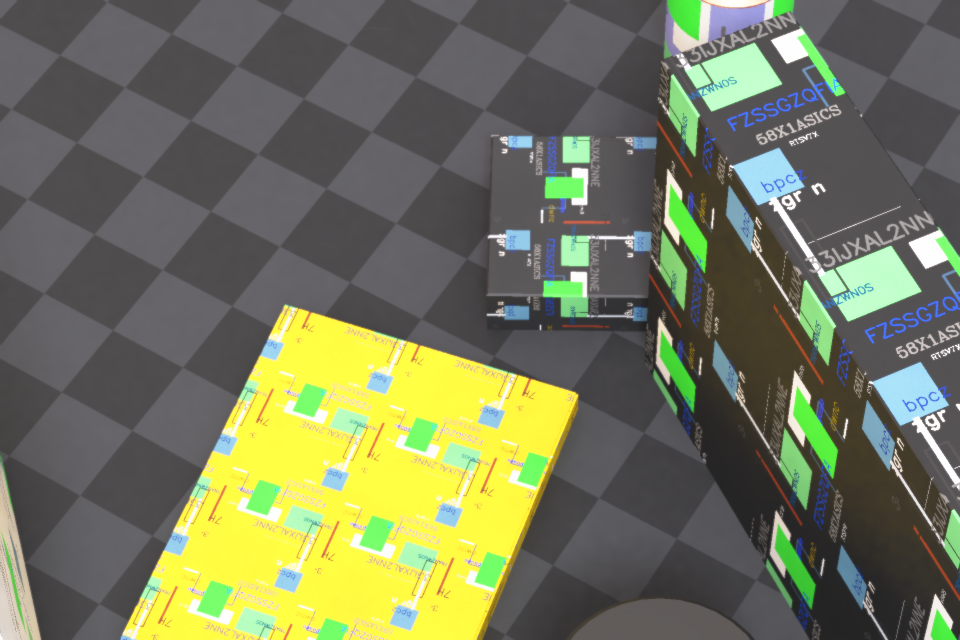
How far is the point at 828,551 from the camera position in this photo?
107.6 centimetres

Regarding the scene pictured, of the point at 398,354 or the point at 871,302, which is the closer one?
the point at 871,302

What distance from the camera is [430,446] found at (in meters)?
1.182

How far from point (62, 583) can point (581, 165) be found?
11.37 inches

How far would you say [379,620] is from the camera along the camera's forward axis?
1.138 meters

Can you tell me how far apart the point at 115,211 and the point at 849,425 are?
405 mm

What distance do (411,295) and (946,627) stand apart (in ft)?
1.113

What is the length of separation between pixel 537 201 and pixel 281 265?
0.117 metres

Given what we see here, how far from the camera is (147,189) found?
1274mm

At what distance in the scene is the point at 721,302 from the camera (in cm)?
108.6

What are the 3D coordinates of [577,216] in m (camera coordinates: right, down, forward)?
(0.042, -0.045, 1.227)

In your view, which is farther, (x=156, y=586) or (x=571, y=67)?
(x=571, y=67)

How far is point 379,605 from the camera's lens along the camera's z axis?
44.94 inches

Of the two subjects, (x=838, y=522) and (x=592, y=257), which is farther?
(x=592, y=257)

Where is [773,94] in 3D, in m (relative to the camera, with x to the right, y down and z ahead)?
(0.107, -0.082, 1.035)

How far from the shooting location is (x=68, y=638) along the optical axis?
1.149 metres

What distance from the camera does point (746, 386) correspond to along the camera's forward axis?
1.096 m
